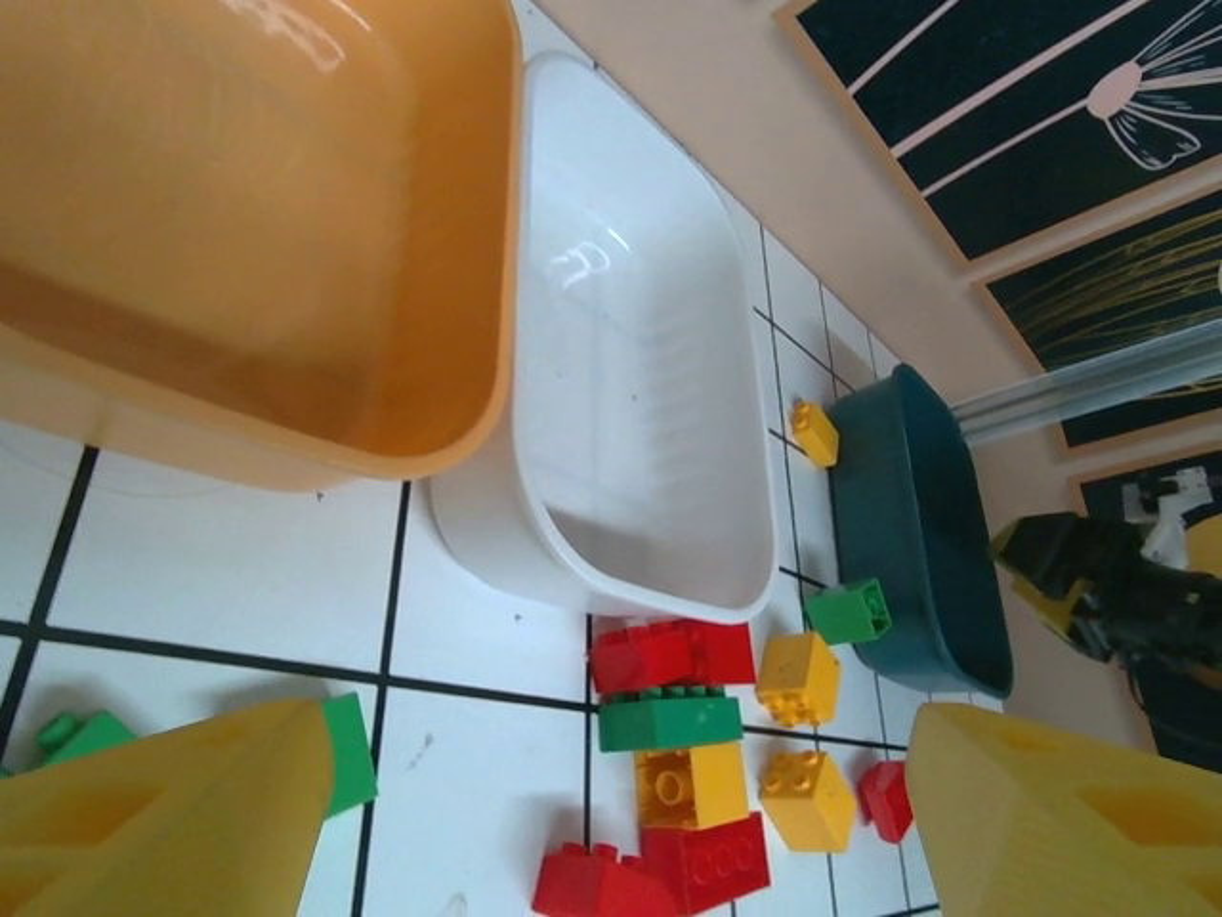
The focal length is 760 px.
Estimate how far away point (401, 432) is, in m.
0.251
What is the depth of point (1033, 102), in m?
0.514
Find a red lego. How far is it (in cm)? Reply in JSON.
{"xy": [596, 883], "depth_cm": 25.8}
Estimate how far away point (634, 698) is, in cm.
31.7
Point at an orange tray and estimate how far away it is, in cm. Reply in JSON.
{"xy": [260, 191], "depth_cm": 26.4}
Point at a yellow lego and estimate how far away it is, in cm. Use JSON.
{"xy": [808, 801], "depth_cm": 37.5}
